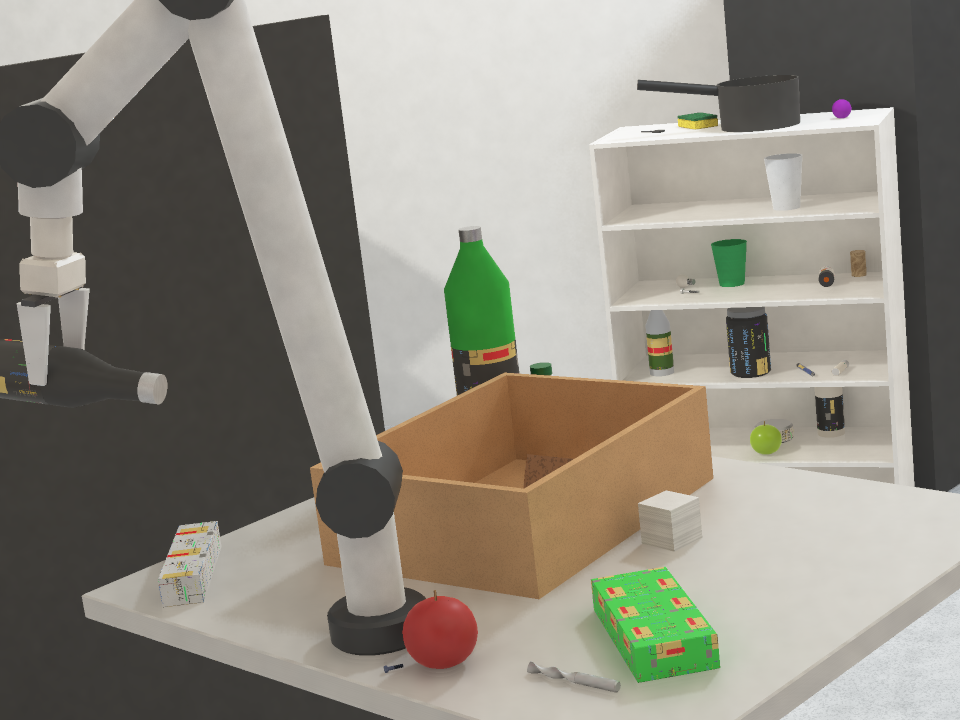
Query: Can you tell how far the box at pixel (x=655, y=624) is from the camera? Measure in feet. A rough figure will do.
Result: 5
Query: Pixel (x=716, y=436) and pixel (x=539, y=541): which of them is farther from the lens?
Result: pixel (x=716, y=436)
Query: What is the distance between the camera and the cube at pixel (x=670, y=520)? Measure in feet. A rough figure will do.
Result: 6
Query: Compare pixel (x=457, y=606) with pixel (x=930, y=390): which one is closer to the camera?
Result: pixel (x=457, y=606)
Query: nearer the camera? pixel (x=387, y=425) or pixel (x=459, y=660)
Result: pixel (x=459, y=660)
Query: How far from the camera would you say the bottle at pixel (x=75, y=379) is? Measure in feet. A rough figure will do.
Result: 5
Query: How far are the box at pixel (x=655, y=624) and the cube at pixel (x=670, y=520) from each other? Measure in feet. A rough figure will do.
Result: 1
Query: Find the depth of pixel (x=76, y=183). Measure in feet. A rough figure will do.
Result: 5
